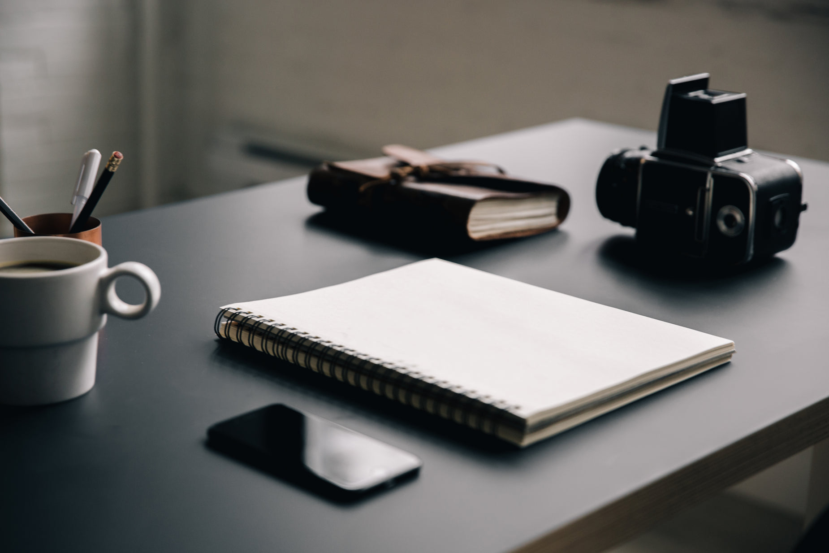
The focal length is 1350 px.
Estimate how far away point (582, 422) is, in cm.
81.1
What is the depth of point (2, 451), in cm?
76.4
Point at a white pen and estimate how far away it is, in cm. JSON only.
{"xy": [84, 181], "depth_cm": 94.2}
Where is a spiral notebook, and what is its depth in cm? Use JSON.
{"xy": [476, 346], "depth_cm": 86.0}
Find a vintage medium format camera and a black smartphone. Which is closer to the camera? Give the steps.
Vintage medium format camera: pixel (704, 183), depth ≈ 108.1 cm
Black smartphone: pixel (312, 452), depth ≈ 76.5 cm
Comparison: 76.5 < 108.1
Closer to the camera: black smartphone
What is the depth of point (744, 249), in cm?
107.5
